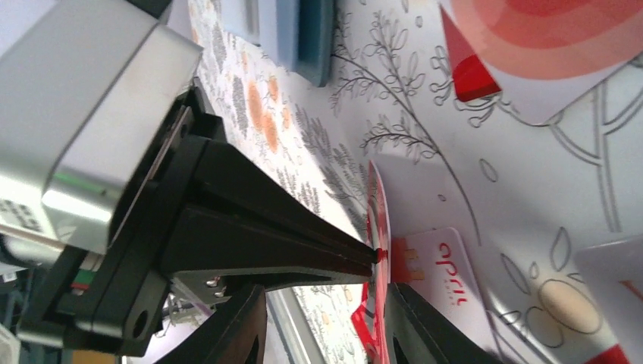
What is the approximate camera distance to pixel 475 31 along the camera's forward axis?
7.8 cm

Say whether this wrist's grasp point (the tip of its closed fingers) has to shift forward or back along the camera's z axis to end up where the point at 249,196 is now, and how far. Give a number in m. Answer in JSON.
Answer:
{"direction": "forward", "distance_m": 0.023}

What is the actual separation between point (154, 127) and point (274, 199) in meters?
0.068

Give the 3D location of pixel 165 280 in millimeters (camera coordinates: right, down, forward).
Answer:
(-54, 33, 111)

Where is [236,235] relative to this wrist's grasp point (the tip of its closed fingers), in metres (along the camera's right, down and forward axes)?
(-0.031, -0.017, 0.016)

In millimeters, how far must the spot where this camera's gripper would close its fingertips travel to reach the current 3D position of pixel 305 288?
164

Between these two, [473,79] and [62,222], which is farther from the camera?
[473,79]

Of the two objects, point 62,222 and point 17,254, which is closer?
point 62,222

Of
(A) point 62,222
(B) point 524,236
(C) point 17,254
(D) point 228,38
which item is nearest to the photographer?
(A) point 62,222

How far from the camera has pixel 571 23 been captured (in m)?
0.060

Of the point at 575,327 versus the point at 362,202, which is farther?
the point at 362,202

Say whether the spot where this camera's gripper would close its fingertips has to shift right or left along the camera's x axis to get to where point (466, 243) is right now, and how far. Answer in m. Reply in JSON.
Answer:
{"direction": "right", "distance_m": 0.040}

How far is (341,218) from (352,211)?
0.59 inches

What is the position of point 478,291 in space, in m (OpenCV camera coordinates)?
(0.045, 0.031, 0.093)

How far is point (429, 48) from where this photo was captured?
0.093 meters

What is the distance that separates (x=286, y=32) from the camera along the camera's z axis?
0.471 ft

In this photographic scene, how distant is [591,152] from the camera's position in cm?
6.2

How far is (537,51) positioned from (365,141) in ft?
0.241

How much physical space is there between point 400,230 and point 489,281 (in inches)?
1.53

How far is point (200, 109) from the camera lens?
0.468 ft

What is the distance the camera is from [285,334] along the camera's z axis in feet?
1.103

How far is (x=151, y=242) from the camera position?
101 mm

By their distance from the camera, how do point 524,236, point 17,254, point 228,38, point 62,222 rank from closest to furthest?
point 62,222 < point 524,236 < point 17,254 < point 228,38

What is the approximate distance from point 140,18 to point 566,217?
0.312ft

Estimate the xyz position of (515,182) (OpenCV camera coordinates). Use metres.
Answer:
(0.046, -0.001, 0.078)

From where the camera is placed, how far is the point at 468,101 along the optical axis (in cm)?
8.5

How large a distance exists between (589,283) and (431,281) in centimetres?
4.9
